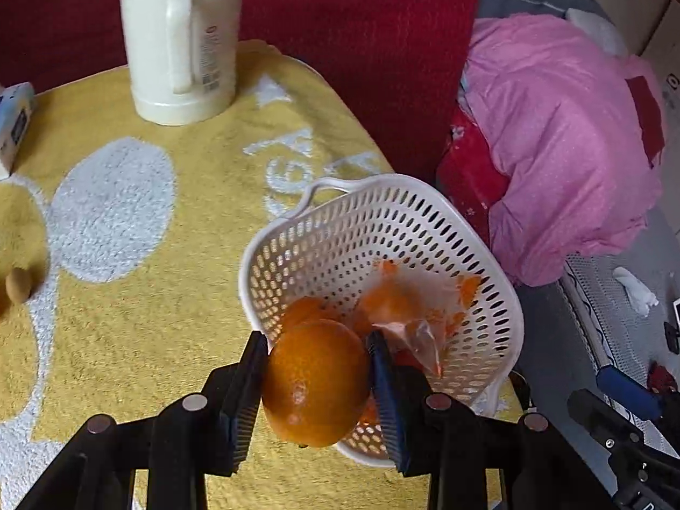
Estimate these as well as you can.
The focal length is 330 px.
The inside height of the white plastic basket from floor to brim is 7.0 centimeters.
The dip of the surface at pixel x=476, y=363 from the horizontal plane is 73 deg.
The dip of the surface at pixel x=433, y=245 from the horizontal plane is 75 deg.
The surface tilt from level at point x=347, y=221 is 72 deg.
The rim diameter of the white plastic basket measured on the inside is 17.3 centimeters.
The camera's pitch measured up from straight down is 32 deg.
